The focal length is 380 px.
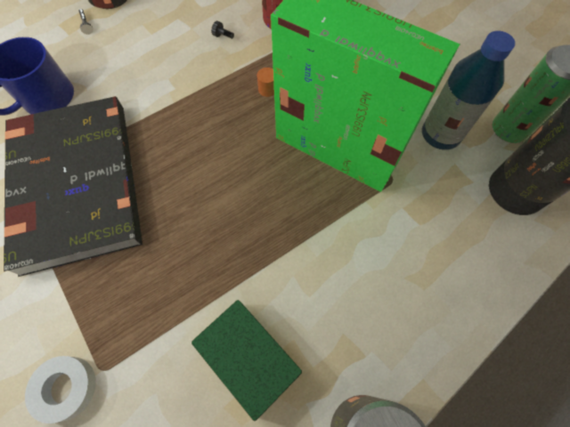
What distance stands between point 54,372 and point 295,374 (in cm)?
26.1

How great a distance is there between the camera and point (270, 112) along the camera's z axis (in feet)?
1.864

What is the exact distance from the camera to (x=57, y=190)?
488mm

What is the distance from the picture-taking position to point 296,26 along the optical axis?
0.356 m

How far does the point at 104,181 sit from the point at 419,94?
0.392m

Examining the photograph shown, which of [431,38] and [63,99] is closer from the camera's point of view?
[431,38]

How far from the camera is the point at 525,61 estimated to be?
606 mm

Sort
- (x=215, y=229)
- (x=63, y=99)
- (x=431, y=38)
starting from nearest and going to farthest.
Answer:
(x=431, y=38) < (x=215, y=229) < (x=63, y=99)

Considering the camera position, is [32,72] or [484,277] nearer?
[484,277]

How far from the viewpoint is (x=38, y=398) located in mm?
402

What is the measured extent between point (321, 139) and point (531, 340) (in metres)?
0.632

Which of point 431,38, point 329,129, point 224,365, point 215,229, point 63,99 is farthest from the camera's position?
point 63,99

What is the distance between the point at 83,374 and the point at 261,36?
1.794 ft

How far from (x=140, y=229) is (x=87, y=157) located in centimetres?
12.2

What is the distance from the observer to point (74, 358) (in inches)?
16.41

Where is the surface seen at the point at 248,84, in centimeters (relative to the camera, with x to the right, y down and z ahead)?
(-5.7, -20.1, 59.0)

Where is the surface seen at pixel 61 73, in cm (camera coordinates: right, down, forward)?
(-32.7, -20.4, 55.3)

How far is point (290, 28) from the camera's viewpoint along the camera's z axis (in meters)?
0.362

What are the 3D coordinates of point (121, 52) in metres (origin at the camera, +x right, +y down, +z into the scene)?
(-0.266, -0.264, 0.618)

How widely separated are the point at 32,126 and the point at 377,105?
46.7cm

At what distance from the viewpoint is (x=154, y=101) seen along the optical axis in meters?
0.578

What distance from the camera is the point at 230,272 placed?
0.472 meters
